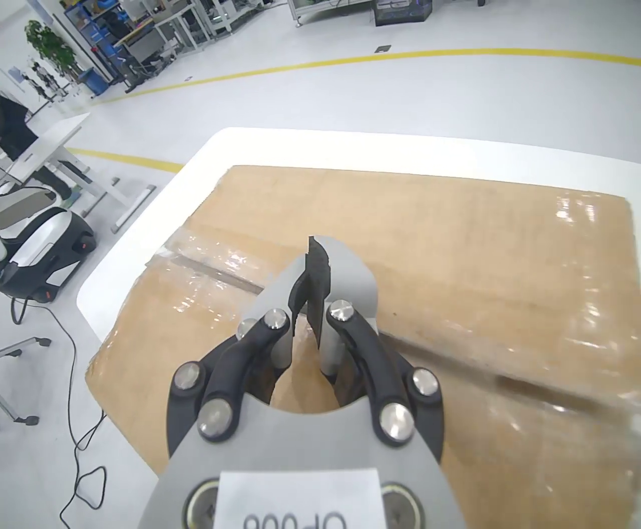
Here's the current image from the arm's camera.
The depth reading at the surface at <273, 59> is 8 ft.
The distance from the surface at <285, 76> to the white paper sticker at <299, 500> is 9 ft.
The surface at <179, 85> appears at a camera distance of 10 ft.
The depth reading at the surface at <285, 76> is 7 ft.
